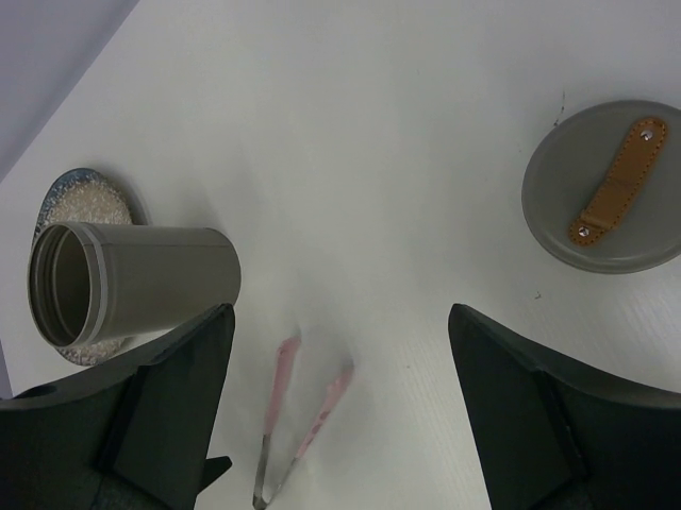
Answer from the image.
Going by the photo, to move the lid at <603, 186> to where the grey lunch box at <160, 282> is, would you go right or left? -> Left
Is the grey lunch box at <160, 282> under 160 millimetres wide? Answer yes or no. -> Yes
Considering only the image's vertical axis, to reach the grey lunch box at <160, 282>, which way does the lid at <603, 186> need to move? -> Down
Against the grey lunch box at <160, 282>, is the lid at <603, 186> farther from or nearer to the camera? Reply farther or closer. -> Closer
